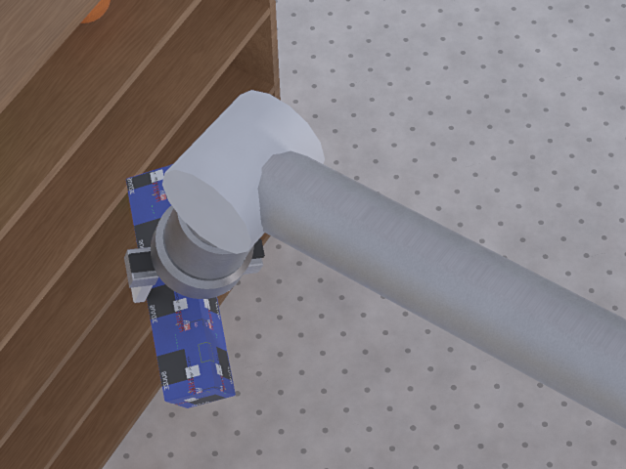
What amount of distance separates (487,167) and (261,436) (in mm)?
550

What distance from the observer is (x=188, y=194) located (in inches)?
37.50

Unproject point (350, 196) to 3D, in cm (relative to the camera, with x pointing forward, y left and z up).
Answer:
(91.7, -2.3, 2.3)

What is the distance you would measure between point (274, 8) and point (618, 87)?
727 millimetres

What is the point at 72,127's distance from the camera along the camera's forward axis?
1.54 metres

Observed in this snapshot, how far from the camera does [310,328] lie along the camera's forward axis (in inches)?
83.58

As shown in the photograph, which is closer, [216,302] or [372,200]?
[372,200]

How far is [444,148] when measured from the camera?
2.29m

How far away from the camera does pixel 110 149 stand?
67.58 inches

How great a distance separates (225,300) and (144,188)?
96.6cm

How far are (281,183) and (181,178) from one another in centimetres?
6.3

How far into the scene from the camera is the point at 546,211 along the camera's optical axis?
222.5cm

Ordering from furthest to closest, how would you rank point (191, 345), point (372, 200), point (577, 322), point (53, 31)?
point (53, 31) > point (191, 345) > point (372, 200) > point (577, 322)

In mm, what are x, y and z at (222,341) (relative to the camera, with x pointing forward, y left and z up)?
(1184, 71, -84)

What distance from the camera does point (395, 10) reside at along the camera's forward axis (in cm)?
244.2

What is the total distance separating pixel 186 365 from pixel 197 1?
0.61m

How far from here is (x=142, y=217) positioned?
1.19 meters

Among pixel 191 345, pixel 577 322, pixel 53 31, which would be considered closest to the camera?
pixel 577 322

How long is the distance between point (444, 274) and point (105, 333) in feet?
3.65

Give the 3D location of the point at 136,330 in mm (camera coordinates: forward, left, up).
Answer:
(1936, 225, -123)

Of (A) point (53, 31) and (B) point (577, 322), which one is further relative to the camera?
(A) point (53, 31)

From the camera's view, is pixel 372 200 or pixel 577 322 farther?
pixel 372 200

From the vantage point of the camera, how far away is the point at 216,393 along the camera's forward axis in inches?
45.45
